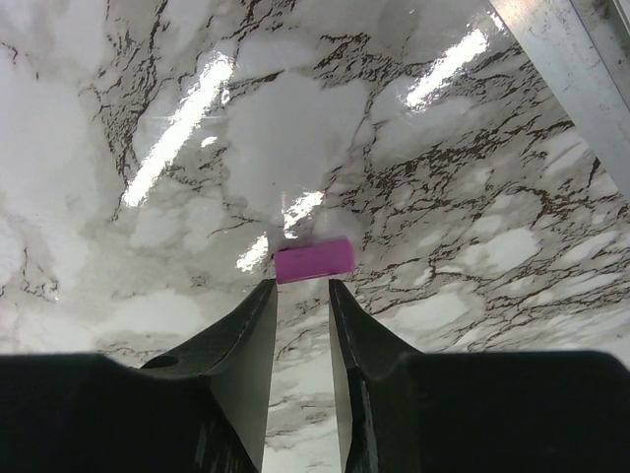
Question: how far away is point (x=541, y=156) from point (x=576, y=16)
Report lengths in mm. Format: JSON
Answer: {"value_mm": 43}

Question: Depth estimate for point (x=576, y=16), please. Report lengths in mm. Format: JSON
Answer: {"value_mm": 119}

Question: Would you say point (x=84, y=435) or point (x=462, y=236) is farther from the camera? Format: JSON
Answer: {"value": "point (x=462, y=236)"}

Question: Could you check which is nearer to the camera, point (x=323, y=337) or point (x=5, y=154)? Format: JSON
Answer: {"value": "point (x=5, y=154)"}

